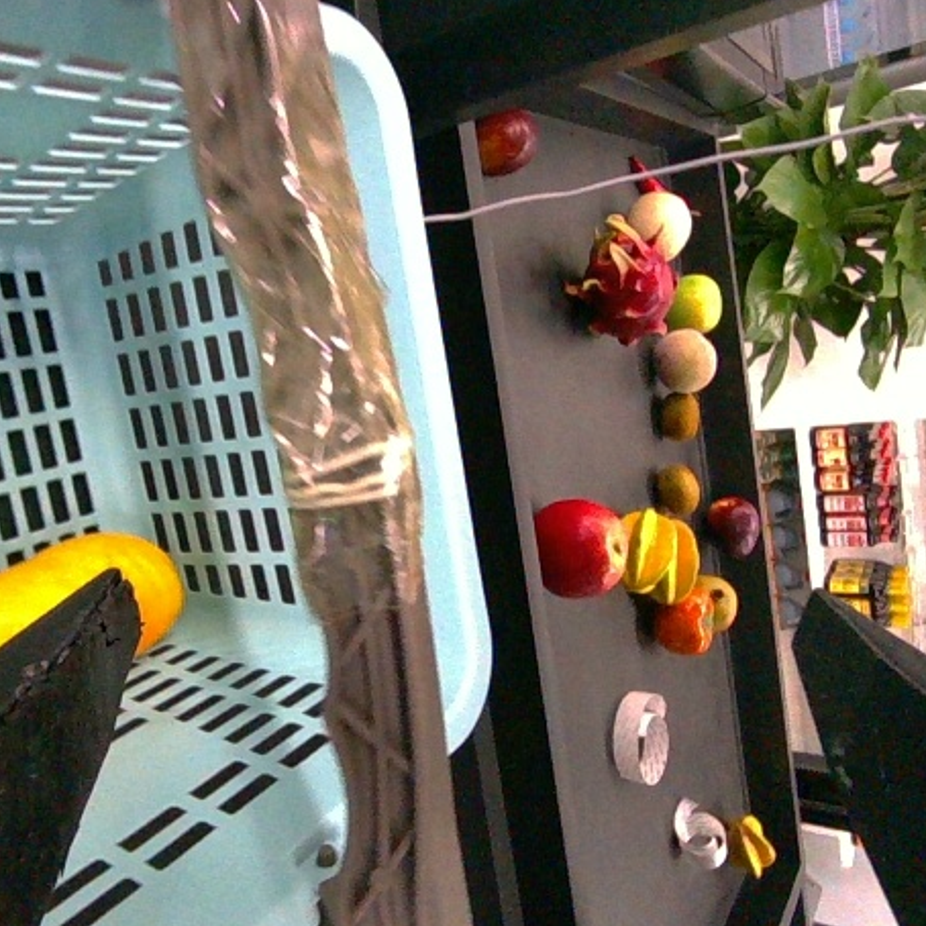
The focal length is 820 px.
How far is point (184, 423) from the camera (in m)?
0.401
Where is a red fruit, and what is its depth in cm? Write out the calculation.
Location: (580, 533)
Edges: (581, 500), (581, 596)
Size in the image = 596 - 500 = 96 px
Actual size ~ 9.3 cm
Depth = focal length * actual size / size in the image = 820 * 9.3 / 96 = 79.4 cm
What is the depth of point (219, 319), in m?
0.373
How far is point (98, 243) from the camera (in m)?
0.400
